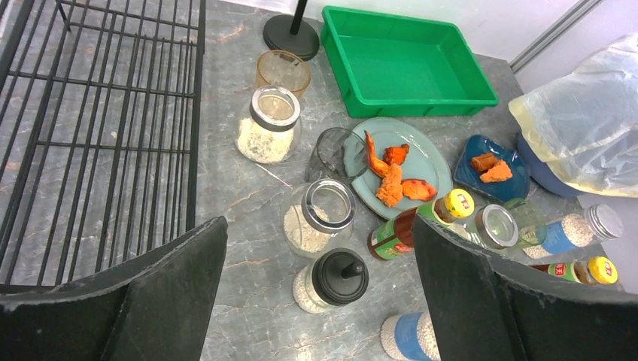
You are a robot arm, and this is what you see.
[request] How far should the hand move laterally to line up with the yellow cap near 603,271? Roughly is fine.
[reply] 35 cm to the right, more or less.
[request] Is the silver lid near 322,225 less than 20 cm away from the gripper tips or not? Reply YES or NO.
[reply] NO.
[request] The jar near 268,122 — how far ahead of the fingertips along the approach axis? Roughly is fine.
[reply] 25 cm in the pointing direction.
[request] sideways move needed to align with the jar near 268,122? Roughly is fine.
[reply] 7 cm to the left.
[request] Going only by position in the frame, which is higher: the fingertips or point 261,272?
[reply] The fingertips are higher in the frame.
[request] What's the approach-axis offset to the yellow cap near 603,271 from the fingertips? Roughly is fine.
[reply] About 9 cm along the axis.
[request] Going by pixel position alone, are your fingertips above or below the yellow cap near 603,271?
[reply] The fingertips appear above the yellow cap near 603,271 in the frame.
